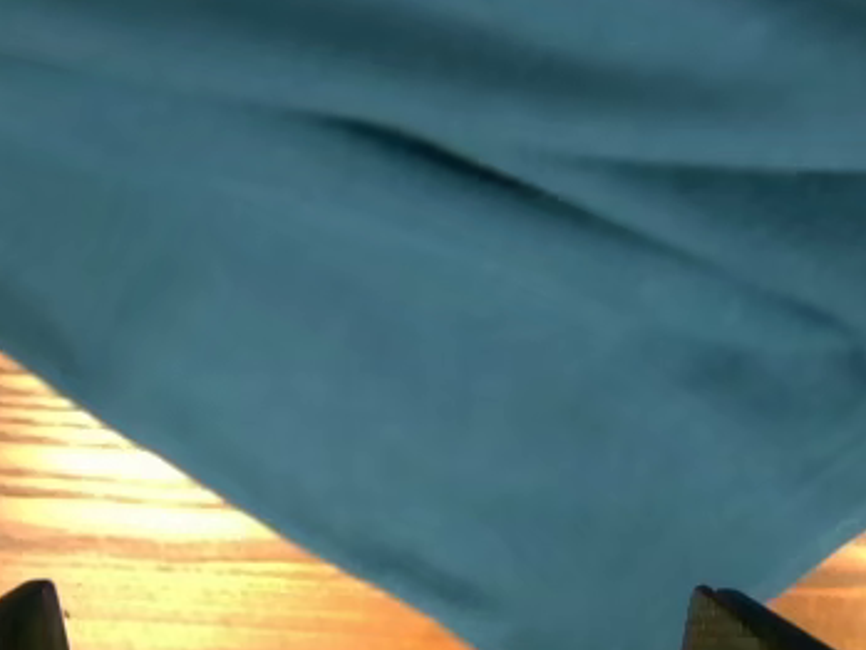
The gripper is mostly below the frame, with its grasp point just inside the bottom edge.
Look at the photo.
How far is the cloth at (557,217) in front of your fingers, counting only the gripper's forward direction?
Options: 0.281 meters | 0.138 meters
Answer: 0.138 meters
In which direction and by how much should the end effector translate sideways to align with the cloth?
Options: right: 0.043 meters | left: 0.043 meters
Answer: right: 0.043 meters
